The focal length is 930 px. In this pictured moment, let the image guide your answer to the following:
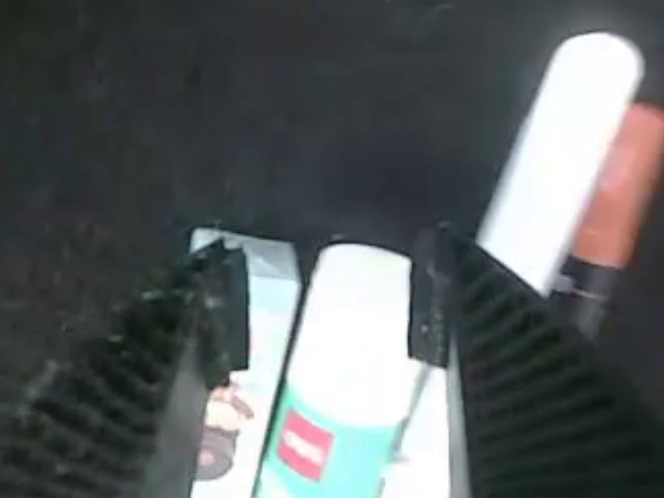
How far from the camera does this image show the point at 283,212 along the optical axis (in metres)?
0.147

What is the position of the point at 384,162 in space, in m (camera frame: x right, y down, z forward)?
(0.008, -0.013, 0.145)

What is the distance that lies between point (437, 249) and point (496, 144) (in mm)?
30

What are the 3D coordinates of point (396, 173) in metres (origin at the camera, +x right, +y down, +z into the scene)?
(0.010, -0.012, 0.146)

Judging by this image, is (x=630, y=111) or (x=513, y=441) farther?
(x=630, y=111)

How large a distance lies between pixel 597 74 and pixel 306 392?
0.065m

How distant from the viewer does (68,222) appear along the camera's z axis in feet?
0.478

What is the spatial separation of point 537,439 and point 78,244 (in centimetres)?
8.2

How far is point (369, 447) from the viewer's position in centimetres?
14.6

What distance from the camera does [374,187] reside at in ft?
0.482

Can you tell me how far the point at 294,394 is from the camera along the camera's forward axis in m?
0.144

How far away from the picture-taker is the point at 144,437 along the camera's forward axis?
9.7 centimetres

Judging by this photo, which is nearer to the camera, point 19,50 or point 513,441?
point 513,441

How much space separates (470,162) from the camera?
14.6 centimetres

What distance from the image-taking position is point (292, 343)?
14.6 cm

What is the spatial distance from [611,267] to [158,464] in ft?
0.271
